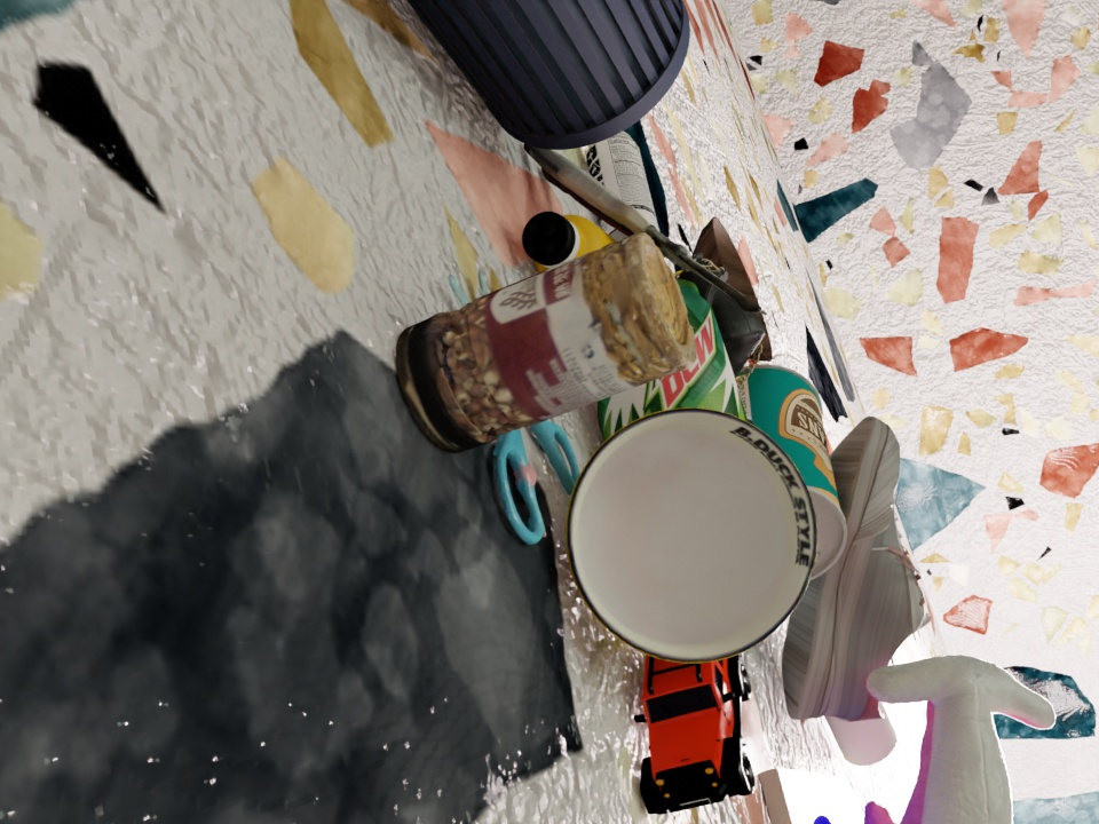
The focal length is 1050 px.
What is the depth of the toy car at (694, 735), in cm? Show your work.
Edges: (693, 663), (693, 808)
True span across the line of sight ≈ 7.1 cm
Span in the image = 808 − 663 = 145 px
Distance from the camera = focal length × true span ÷ span in the image = 1050 × 7.1 ÷ 145 = 51.4 cm
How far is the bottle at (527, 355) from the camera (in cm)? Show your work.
Edges: (403, 398), (680, 290)
True span across the line of sight ≈ 11.7 cm
Span in the image = √((680 − 403)² + (398 − 290)²) = 297 px
Distance from the camera = focal length × true span ÷ span in the image = 1050 × 11.7 ÷ 297 = 41.4 cm
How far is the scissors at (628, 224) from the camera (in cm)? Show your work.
Edges: (526, 146), (760, 314)
True span across the line of sight ≈ 17.2 cm
Span in the image = √((760 − 526)² + (314 − 146)²) = 288 px
Distance from the camera = focal length × true span ÷ span in the image = 1050 × 17.2 ÷ 288 = 62.7 cm
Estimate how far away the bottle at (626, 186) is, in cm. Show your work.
Edges: (626, 132), (648, 224)
True span across the line of sight ≈ 7.1 cm
Span in the image = √((648 − 626)² + (224 − 132)²) = 95 px
Distance from the camera = focal length × true span ÷ span in the image = 1050 × 7.1 ÷ 95 = 78.5 cm
